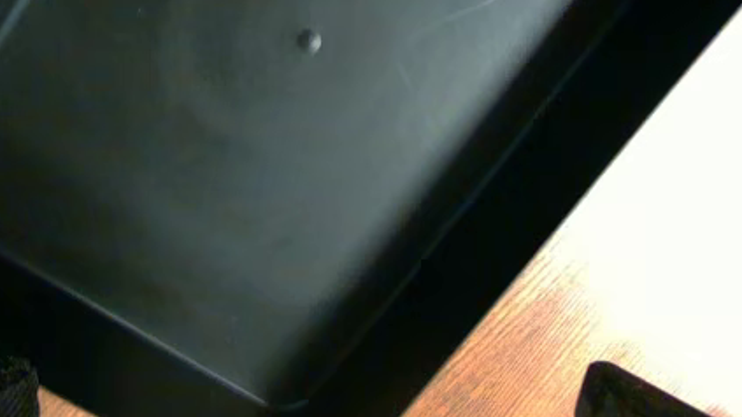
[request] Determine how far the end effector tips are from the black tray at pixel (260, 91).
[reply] 12.4 cm
